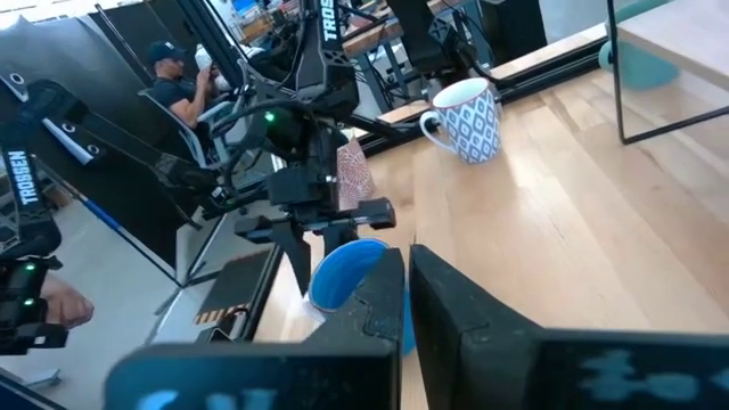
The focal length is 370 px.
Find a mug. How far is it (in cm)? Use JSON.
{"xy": [464, 104], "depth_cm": 50.0}
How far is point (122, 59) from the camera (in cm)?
282.3
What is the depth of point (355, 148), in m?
0.594
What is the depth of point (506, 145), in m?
0.567
